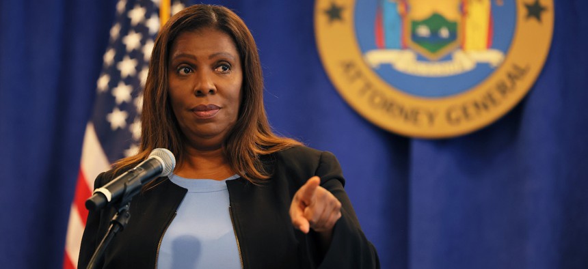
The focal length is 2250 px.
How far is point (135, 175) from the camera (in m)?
3.81
